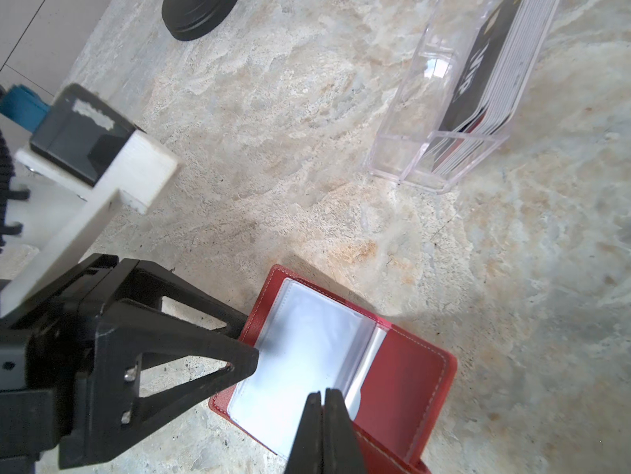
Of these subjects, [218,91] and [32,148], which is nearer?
[32,148]

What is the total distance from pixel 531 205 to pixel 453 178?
53mm

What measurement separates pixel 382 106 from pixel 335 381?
0.202m

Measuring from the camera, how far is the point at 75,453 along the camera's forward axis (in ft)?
0.397

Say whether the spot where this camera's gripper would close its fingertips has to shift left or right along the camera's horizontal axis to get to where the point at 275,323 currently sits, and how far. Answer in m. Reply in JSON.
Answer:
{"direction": "left", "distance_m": 0.029}

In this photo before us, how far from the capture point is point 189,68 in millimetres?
347

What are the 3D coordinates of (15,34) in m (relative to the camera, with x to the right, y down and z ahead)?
(-0.469, -0.298, 0.458)

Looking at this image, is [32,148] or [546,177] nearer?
[32,148]

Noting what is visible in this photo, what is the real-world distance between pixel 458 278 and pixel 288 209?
140 mm

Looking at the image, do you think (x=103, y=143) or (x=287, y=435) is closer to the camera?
(x=103, y=143)

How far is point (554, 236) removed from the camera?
15.6 cm

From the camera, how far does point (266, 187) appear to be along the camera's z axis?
0.247m

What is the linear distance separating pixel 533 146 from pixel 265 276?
0.210m

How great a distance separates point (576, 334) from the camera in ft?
0.454

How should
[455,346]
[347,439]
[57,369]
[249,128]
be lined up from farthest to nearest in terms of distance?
[249,128]
[455,346]
[57,369]
[347,439]

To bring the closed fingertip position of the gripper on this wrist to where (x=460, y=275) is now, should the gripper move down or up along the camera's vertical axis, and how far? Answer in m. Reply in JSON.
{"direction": "up", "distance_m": 0.033}

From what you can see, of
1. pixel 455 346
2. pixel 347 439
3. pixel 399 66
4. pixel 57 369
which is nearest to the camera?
pixel 347 439

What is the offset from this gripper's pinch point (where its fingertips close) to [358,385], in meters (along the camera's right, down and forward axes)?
(0.023, 0.026, 0.061)

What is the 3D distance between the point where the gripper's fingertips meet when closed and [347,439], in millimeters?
25

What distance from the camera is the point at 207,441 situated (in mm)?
195

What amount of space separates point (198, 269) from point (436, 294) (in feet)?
0.663

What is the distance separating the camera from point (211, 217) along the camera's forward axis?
0.260 meters

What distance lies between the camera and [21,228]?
0.409ft

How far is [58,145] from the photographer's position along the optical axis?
12.2 centimetres

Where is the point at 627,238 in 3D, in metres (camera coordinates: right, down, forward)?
(0.175, 0.001, 0.144)

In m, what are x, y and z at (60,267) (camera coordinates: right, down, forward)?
(-0.121, 0.013, 0.130)

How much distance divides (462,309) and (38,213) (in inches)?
8.94
